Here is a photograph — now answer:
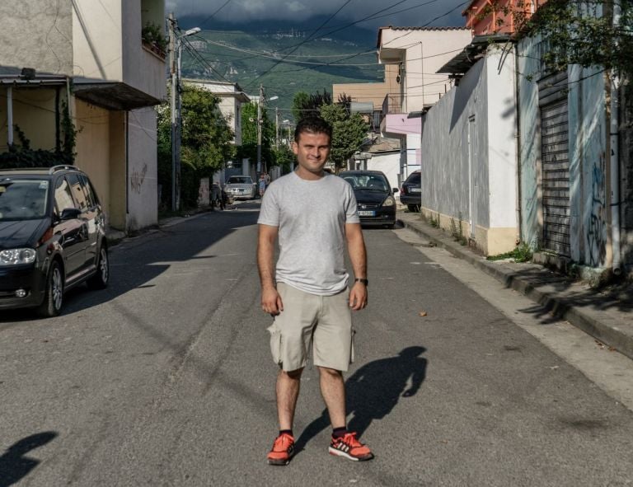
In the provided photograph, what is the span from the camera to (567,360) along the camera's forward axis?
24.6 ft

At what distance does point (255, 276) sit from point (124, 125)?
42.3 feet

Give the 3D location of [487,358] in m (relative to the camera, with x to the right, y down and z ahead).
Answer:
(1.52, 1.02, 7.57)

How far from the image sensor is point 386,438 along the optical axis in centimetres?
515

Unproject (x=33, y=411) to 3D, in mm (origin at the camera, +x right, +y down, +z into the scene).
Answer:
(-1938, 1151, 5832)

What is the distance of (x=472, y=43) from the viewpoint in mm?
15531

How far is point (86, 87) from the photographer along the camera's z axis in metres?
20.6

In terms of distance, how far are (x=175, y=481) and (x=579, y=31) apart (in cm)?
592

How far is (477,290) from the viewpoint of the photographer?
39.9 ft

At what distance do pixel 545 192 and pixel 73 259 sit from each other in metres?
7.75

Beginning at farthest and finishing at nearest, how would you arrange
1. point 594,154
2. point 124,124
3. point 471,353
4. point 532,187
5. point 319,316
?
point 124,124 > point 532,187 > point 594,154 > point 471,353 > point 319,316

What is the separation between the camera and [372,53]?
54.8 meters

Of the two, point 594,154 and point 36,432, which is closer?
point 36,432

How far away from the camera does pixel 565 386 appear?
6535mm

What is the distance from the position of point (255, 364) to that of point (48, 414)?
76.9 inches

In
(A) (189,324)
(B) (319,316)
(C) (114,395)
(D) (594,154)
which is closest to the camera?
(B) (319,316)

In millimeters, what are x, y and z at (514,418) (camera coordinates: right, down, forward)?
(1307, 1152, 5617)

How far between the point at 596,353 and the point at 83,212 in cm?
736

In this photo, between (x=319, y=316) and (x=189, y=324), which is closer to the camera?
(x=319, y=316)

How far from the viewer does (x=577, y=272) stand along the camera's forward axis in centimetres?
1177

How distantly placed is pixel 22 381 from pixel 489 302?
6.29 meters

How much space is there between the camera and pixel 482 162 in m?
16.5

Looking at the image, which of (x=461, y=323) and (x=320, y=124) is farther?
(x=461, y=323)
